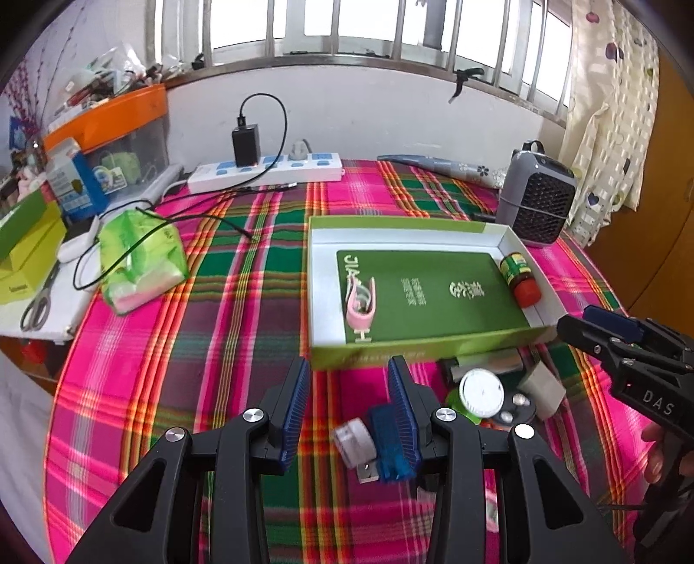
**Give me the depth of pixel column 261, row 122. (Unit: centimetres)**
48.4 centimetres

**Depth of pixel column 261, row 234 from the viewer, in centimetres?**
29.1 centimetres

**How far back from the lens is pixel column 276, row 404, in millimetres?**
83 millimetres

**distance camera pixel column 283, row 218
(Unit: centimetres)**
30.9 centimetres

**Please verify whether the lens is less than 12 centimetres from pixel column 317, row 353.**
No

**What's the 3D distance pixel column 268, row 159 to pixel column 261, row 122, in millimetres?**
183 millimetres

